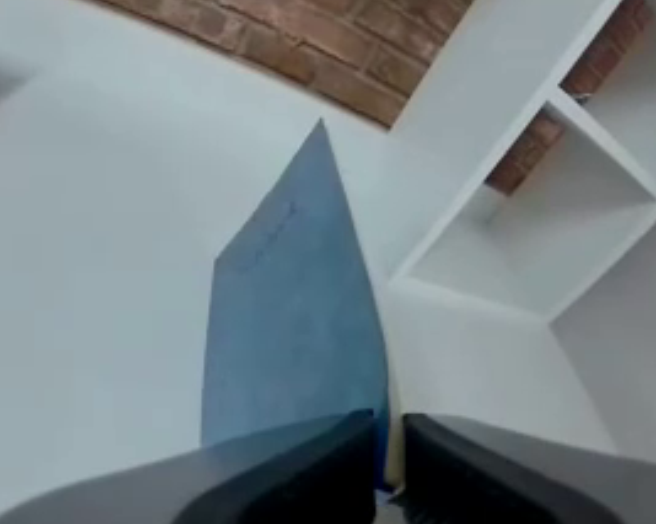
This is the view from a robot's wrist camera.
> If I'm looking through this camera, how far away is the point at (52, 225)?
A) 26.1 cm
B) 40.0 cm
A
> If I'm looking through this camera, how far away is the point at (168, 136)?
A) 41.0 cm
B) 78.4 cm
A
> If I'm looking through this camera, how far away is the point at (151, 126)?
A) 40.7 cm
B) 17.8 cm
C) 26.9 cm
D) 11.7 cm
A
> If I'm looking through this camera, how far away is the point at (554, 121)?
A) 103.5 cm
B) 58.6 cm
B
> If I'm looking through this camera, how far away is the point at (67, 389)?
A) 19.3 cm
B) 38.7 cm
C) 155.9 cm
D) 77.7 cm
A
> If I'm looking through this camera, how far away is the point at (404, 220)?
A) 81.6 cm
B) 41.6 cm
B
